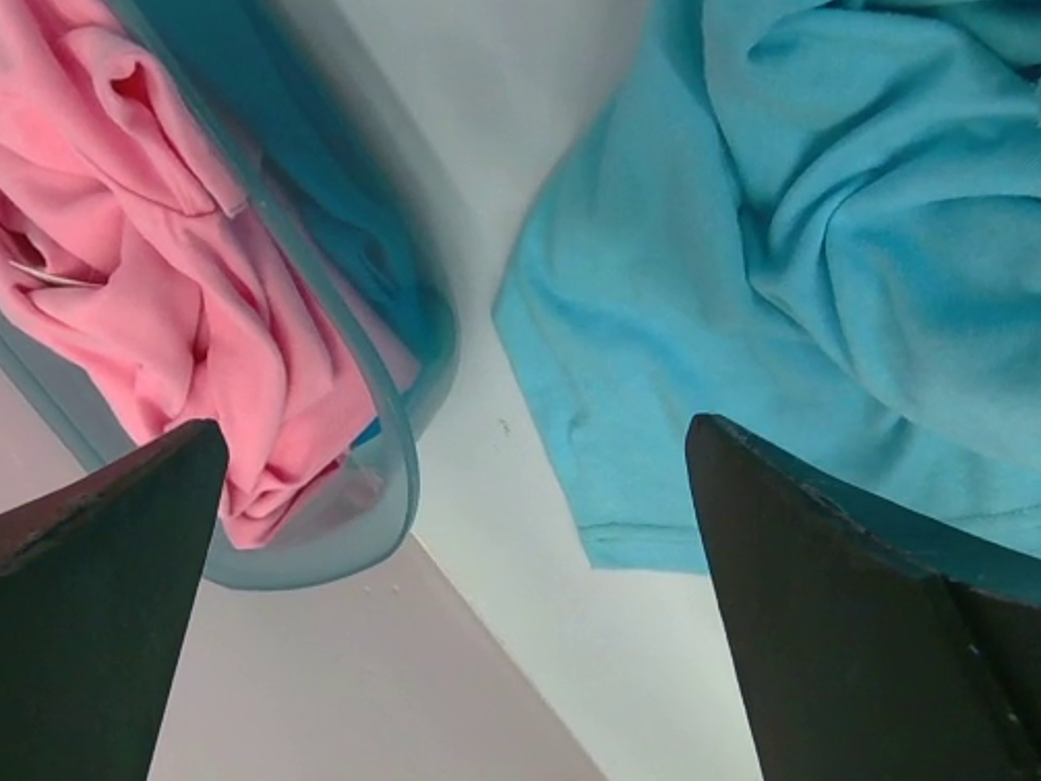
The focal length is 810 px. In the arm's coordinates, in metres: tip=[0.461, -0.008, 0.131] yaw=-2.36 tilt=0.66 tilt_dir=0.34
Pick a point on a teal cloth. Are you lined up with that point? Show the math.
Teal cloth: pixel (828, 230)
Where the gripper would land, going straight down: (671, 224)
Offset right in the picture: about 0.039 m
Offset up in the picture: about 0.011 m
Picture right, in the arm's axes = (cos(yaw), sin(yaw)) = (cos(-2.36), sin(-2.36)) = (-0.710, -0.704)
Picture up, in the arm's axes = (-sin(yaw), cos(yaw)) = (0.704, -0.710)
Move = offset right * picture right + offset up * picture up = 0.039 * (-0.710, -0.704) + 0.011 * (0.704, -0.710) = (-0.020, -0.035) m
Target = tip + move = (0.461, -0.008) + (-0.020, -0.035) = (0.441, -0.043) m
Distance to move = sqrt((-0.020)^2 + (-0.035)^2) = 0.040 m
Lined up (within 0.02 m)? 0.040 >= 0.02, so no
